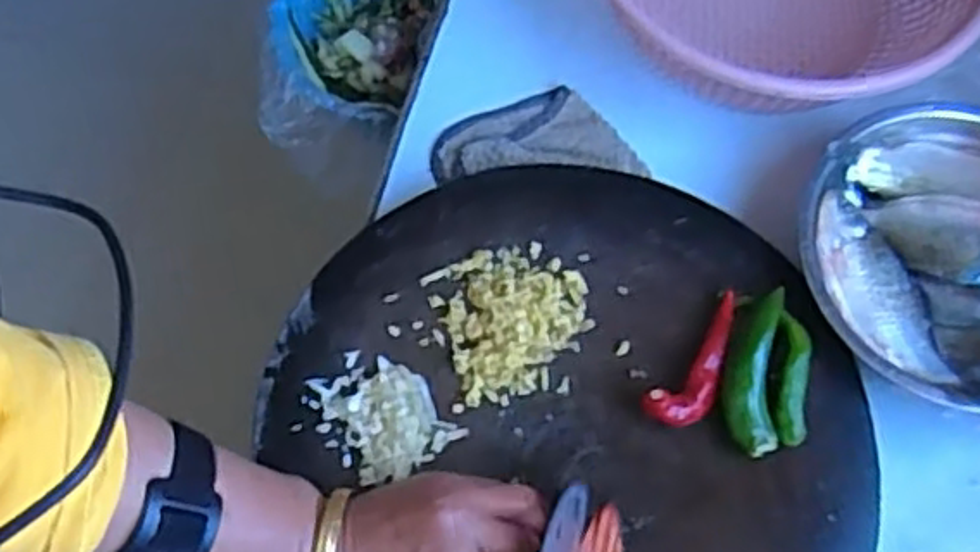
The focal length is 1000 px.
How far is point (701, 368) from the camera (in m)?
0.543
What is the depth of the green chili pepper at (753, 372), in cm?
54.8
